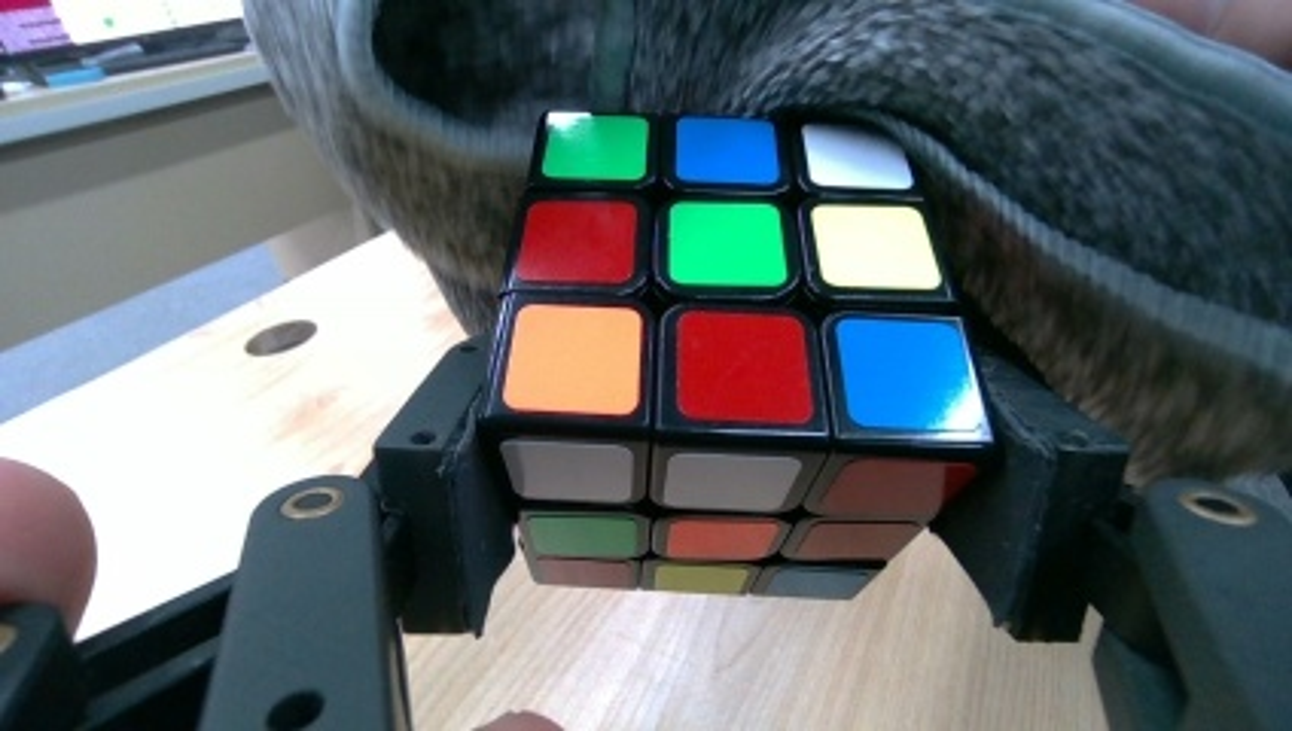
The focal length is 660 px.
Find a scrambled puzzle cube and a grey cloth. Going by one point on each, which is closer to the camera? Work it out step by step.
Scrambled puzzle cube: at (738, 427), depth ~ 7.5 cm
Grey cloth: at (1092, 129), depth ~ 9.9 cm
Compare the depths: 7.5 < 9.9
Closer: scrambled puzzle cube
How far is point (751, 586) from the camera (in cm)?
11.3
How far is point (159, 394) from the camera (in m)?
0.43
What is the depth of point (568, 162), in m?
0.09
